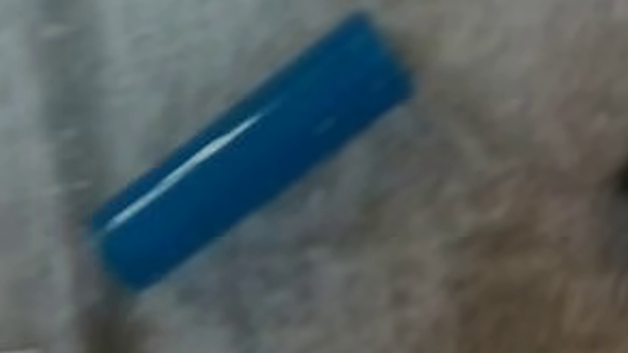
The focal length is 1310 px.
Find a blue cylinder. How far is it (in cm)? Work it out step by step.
Location: (293, 123)
Endpoints: (103, 264), (389, 49)
Span in pixels = sqrt((389 - 103)^2 + (264 - 49)^2) = 358 px
Real span ≈ 6.6 cm
Depth = focal length * real span / span in pixels = 1310 * 6.6 / 358 = 24.2 cm
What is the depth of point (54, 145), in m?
0.263
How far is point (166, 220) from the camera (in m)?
0.241
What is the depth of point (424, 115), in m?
0.240
